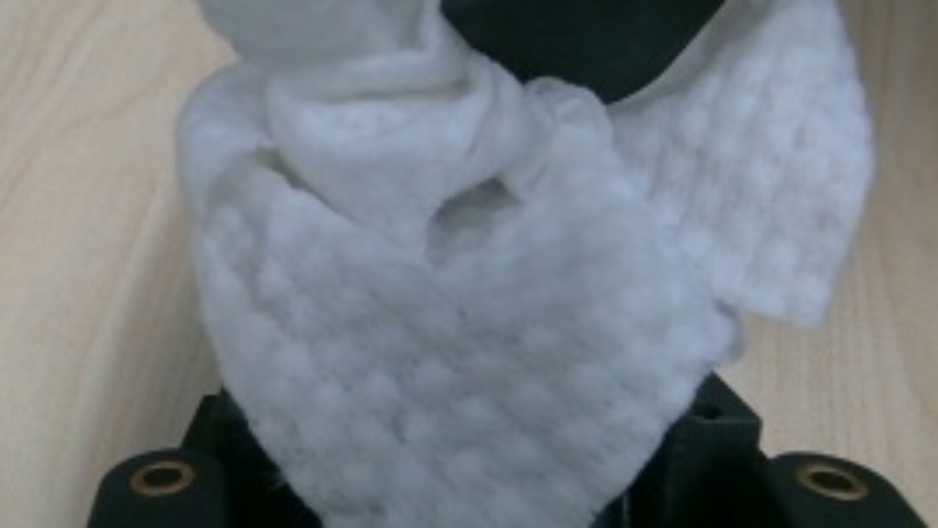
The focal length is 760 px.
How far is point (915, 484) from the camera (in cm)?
13.7
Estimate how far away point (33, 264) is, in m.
0.15
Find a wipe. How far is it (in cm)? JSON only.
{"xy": [463, 389], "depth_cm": 5.9}
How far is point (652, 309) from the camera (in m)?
0.06
